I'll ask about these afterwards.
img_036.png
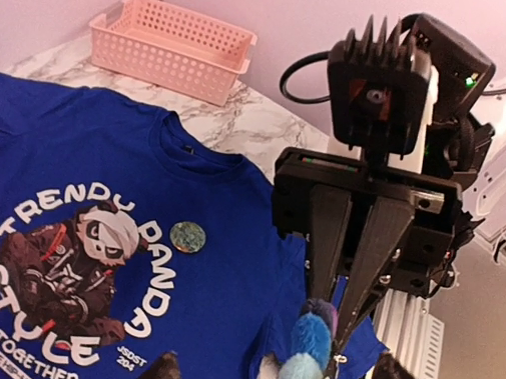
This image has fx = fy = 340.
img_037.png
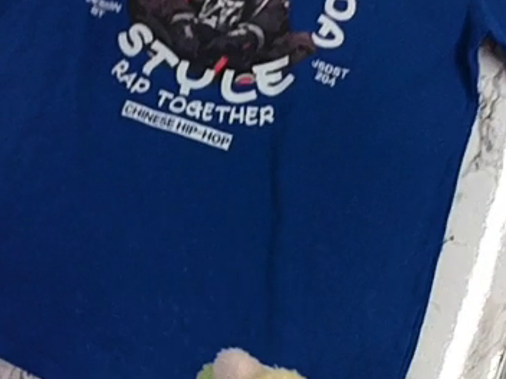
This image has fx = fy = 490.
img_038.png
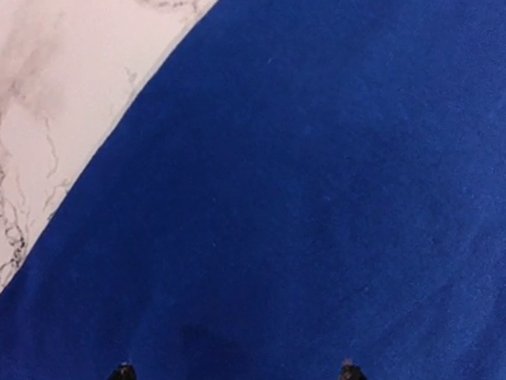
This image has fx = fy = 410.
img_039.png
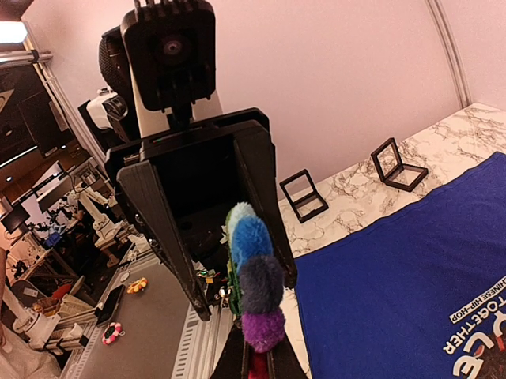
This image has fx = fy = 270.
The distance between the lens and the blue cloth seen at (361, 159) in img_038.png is 0.119 metres.
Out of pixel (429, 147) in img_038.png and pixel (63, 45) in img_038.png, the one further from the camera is pixel (63, 45) in img_038.png.
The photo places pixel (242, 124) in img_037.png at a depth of 0.382 metres.
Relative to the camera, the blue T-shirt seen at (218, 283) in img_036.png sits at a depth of 0.381 metres.
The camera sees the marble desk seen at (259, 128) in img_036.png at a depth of 0.611 metres.
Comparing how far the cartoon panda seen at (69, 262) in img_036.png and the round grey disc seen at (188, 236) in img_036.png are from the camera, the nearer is the cartoon panda.
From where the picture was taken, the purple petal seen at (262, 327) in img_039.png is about 0.067 metres away.
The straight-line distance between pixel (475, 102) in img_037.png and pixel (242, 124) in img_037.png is 0.196 metres.
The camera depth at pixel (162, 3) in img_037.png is 0.412 metres.
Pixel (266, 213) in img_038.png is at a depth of 0.126 metres.
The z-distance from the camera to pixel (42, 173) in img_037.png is 0.377 metres.
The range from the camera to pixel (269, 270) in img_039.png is 0.072 metres.
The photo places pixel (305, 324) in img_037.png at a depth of 0.342 metres.
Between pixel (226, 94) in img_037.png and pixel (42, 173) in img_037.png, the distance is 0.164 metres.
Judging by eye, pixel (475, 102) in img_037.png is 0.378 metres from the camera.
